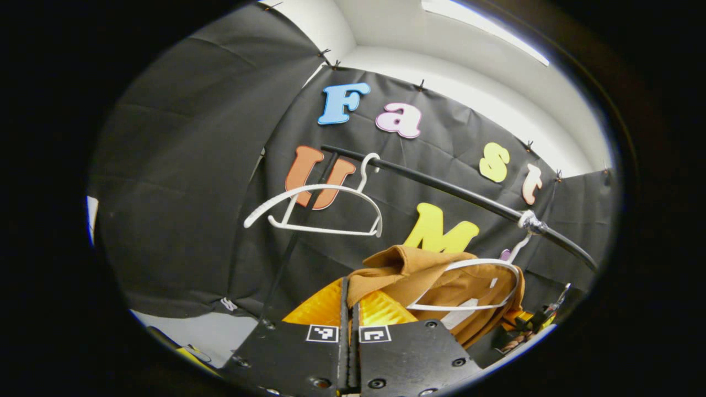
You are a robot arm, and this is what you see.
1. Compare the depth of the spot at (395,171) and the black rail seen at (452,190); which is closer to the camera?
the black rail seen at (452,190)
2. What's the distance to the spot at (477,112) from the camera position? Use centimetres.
63.8 cm
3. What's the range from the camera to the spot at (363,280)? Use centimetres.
12.5 cm
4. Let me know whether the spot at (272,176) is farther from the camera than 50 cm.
yes
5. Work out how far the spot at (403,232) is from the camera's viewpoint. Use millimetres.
701 mm
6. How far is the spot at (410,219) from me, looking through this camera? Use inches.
27.5 in
